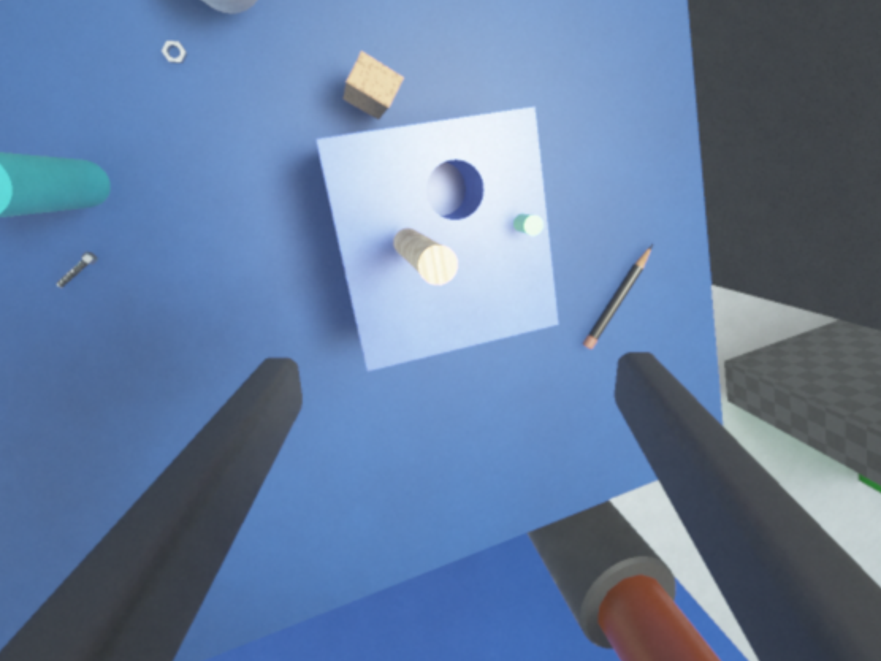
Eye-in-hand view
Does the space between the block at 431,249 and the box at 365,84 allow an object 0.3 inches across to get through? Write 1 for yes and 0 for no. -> 1
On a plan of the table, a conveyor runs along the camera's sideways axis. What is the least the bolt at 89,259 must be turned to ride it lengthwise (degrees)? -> 42
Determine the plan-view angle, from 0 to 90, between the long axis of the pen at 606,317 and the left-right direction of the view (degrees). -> 58
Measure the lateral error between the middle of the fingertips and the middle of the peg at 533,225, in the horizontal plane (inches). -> 2.9
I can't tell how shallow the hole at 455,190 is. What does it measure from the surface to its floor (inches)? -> 1.4
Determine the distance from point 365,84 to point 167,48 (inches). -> 4.4
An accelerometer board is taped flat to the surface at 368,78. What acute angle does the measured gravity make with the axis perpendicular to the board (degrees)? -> 0
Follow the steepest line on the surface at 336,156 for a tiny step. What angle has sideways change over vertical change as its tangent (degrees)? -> 90
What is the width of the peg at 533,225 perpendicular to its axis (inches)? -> 0.4
